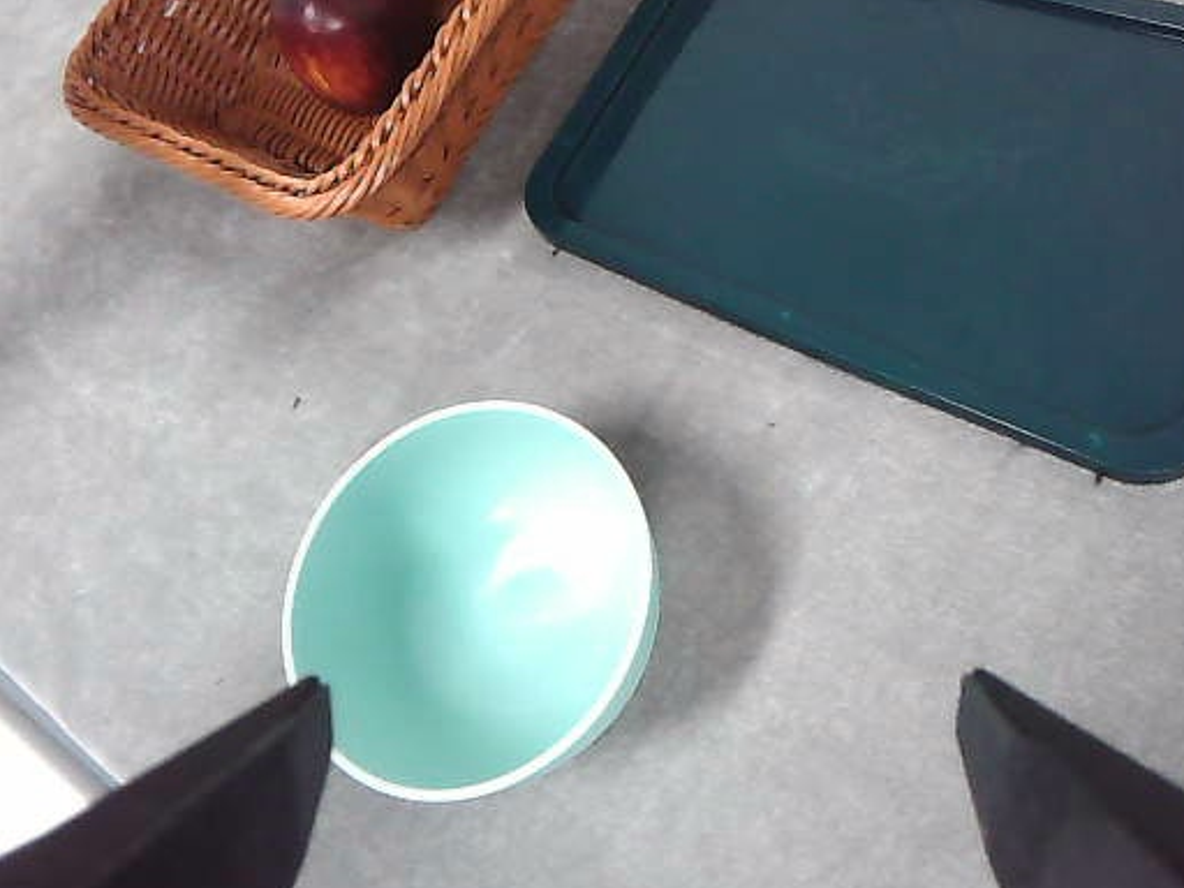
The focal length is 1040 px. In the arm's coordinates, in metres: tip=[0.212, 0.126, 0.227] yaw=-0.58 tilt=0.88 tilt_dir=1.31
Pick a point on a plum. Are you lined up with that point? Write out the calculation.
Plum: at (345, 17)
Where the gripper would land if lowered vertically: (897, 860)
Gap right in the image ≈ -0.171 m
Gap up in the image ≈ 0.307 m
Image right, in the arm's axes = (cos(yaw), sin(yaw)) = (cos(-0.58), sin(-0.58)) = (0.836, -0.548)
Image up, in the arm's axes = (-sin(yaw), cos(yaw)) = (0.548, 0.836)
Move = gap right × image right + gap up × image up = -0.171 × (0.836, -0.548) + 0.307 × (0.548, 0.836) = (0.025, 0.350) m
Goal = tip + move = (0.212, 0.126) + (0.025, 0.350) = (0.237, 0.476) m
Length of the move = √(0.025² + 0.350²) = 0.351 m
Lined up (within 0.02 m)? 0.351 ≥ 0.02, so no
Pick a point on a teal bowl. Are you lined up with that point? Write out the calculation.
Teal bowl: at (470, 597)
Where the gripper would land if lowered vertically: (897, 860)
Gap right in the image ≈ -0.136 m
Gap up in the image ≈ 0.088 m
Image right, in the arm's axes = (cos(yaw), sin(yaw)) = (cos(-0.58), sin(-0.58)) = (0.836, -0.548)
Image up, in the arm's axes = (-sin(yaw), cos(yaw)) = (0.548, 0.836)
Move = gap right × image right + gap up × image up = -0.136 × (0.836, -0.548) + 0.088 × (0.548, 0.836) = (-0.065, 0.148) m
Goal = tip + move = (0.212, 0.126) + (-0.065, 0.148) = (0.147, 0.274) m
Length of the move = √((-0.065)² + 0.148²) = 0.162 m
Lined up (within 0.02 m)? 0.162 ≥ 0.02, so no
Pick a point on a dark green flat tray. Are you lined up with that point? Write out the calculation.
Dark green flat tray: at (963, 183)
Where the gripper would land if lowered vertically: (897, 860)
Gap right in the image ≈ 0.046 m
Gap up in the image ≈ 0.217 m
Image right, in the arm's axes = (cos(yaw), sin(yaw)) = (cos(-0.58), sin(-0.58)) = (0.836, -0.548)
Image up, in the arm's axes = (-sin(yaw), cos(yaw)) = (0.548, 0.836)
Move = gap right × image right + gap up × image up = 0.046 × (0.836, -0.548) + 0.217 × (0.548, 0.836) = (0.157, 0.156) m
Goal = tip + move = (0.212, 0.126) + (0.157, 0.156) = (0.369, 0.282) m
Length of the move = √(0.157² + 0.156²) = 0.221 m
Lined up (within 0.02 m)? 0.221 ≥ 0.02, so no
